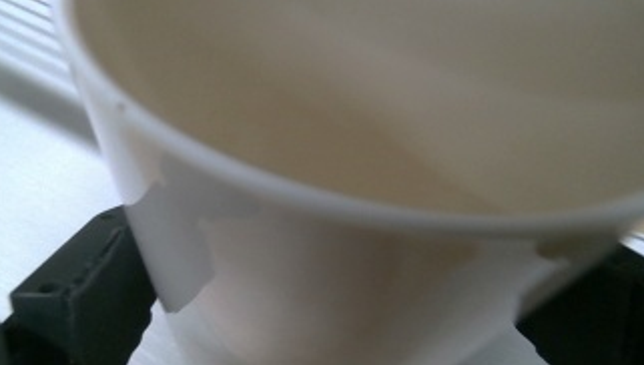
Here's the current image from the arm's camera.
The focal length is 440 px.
What's the camera depth reading for pixel (9, 259)? Measure in mm. Format: JSON
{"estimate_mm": 128}
Estimate depth: pixel (17, 107). Measure in mm. Format: JSON
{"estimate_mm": 170}
What's the distance from my viewpoint to pixel (145, 353)? Measure in mm. Format: JSON
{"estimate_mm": 117}
what is distance of pixel (27, 187) to the camera
Measure in mm. Format: JSON
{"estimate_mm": 146}
I'm trying to tell which is farther from the camera, pixel (63, 191) or pixel (31, 85). Format: JSON
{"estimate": "pixel (31, 85)"}
How far are pixel (145, 353) and pixel (27, 187) from each other? Measure in mm. Format: JSON
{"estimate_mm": 78}
what depth is pixel (73, 215) at
Measure in mm. Format: JSON
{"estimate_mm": 142}
Measure how far pixel (63, 191) and pixel (31, 85) are from each other. Measure in mm. Format: JSON
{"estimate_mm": 66}
